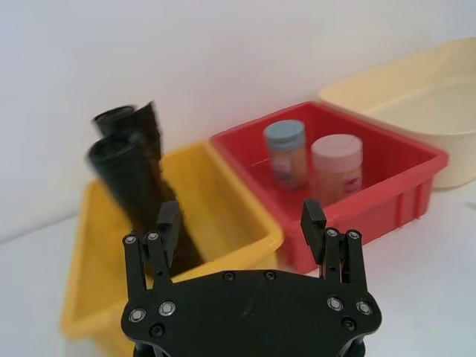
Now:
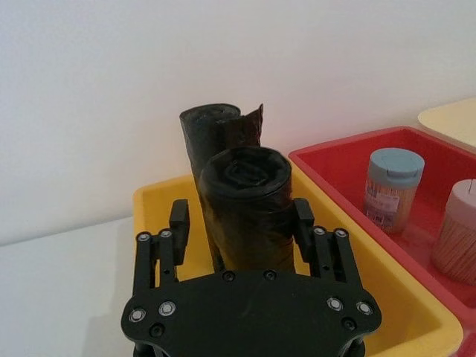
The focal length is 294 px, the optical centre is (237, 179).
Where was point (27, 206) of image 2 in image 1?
out of view
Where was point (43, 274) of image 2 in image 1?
out of view
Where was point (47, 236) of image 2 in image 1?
out of view
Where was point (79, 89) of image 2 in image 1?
out of view
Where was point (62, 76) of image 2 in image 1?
out of view
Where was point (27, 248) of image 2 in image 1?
out of view
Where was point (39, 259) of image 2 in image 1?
out of view
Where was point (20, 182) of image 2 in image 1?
out of view
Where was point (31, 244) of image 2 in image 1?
out of view
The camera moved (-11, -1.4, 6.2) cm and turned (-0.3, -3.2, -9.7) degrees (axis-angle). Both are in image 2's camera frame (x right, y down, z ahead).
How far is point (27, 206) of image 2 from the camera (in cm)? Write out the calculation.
In image 1: out of view, so can't triangulate
Depth by eye: about 39.7 cm
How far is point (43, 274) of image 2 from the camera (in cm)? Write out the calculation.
In image 1: out of view, so can't triangulate
Depth by eye: about 35.5 cm
